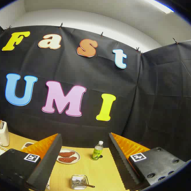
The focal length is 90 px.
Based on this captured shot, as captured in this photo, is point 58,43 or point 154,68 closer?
point 58,43

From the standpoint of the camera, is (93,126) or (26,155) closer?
(26,155)

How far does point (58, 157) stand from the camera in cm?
47.7

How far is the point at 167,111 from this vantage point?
68.9 cm

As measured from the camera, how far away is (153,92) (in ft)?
2.831

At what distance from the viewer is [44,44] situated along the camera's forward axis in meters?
0.697

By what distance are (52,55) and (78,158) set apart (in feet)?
3.243

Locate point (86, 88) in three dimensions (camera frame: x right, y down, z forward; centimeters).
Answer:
(-7.5, -6.6, 83.8)

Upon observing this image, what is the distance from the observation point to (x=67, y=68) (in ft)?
2.550

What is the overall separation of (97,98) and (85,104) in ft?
0.412

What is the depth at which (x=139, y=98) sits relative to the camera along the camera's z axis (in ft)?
3.277

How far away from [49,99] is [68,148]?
0.495 metres

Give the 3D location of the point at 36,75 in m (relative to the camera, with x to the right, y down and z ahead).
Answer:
(-0.497, -0.204, 0.680)

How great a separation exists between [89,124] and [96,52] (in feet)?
2.681

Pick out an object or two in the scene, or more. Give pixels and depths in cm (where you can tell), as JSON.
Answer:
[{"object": "small dish", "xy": [27, 145]}, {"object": "green bottle", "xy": [97, 151], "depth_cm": 52.5}, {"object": "white toaster", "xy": [0, 134]}, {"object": "small clear basket", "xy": [78, 181]}, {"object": "yellow table", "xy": [98, 173]}]

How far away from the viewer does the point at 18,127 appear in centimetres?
60.3

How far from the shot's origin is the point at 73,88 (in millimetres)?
794
